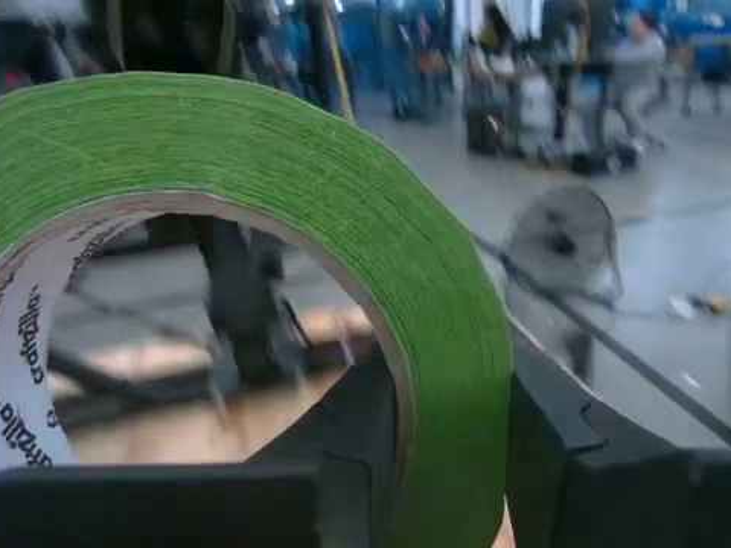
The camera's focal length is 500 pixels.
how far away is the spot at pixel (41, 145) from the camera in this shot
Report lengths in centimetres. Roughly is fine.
8 centimetres
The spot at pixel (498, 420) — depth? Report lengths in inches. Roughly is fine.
3 inches
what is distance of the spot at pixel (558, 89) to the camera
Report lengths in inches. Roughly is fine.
183 inches
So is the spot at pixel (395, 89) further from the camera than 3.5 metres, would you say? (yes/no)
yes
